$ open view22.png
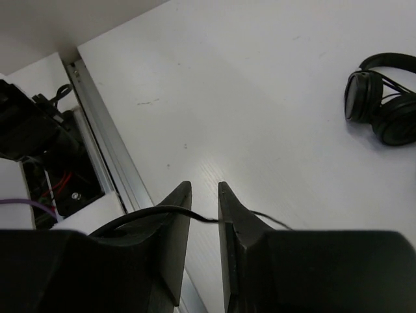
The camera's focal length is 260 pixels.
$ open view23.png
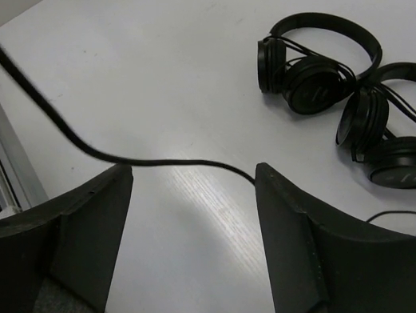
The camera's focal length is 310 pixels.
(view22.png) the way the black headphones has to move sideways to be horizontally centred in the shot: left.
